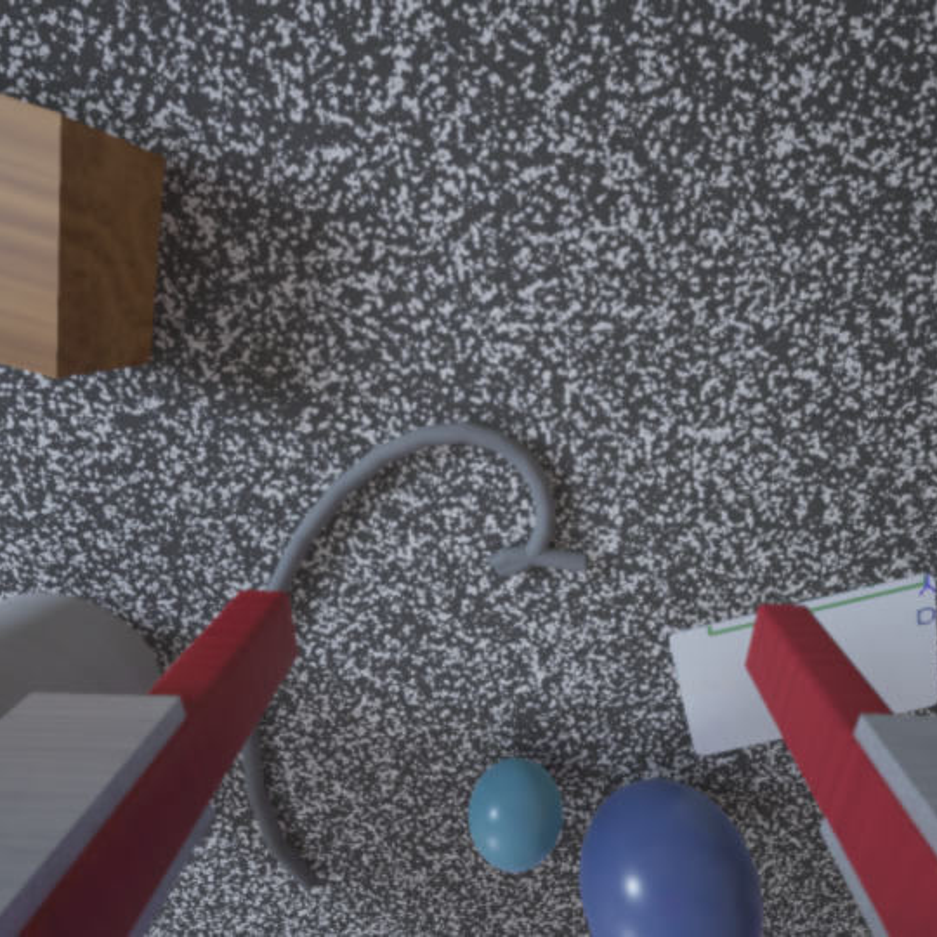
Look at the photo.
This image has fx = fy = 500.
Q: Sideways, where's the ball near (667, 866) compared to the fingertips?
A: Right by 4.1 centimeters
Q: How far ahead of the fingertips, along the approach axis, is the ball near (667, 866)?
A: Approx. 1.0 centimeters
Q: what sideways move puts the gripper in line with the ball near (516, 814)?
A: Left by 0.3 centimeters
